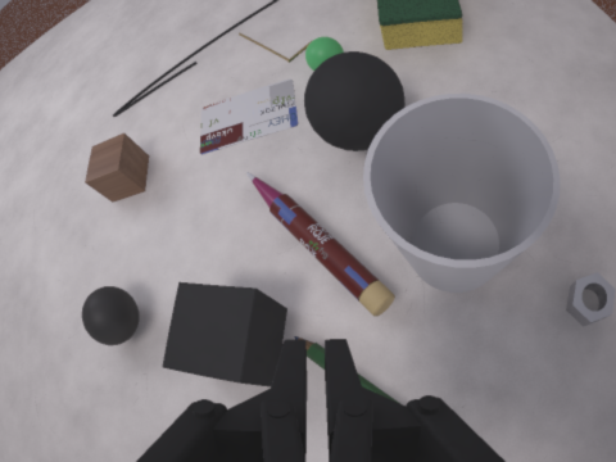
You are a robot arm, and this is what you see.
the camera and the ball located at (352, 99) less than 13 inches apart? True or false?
True

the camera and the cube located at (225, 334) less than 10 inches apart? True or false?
True

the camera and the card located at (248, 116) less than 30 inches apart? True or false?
True

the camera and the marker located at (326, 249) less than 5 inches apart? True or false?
False

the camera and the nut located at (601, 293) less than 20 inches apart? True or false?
True

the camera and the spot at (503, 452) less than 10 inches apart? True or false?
True

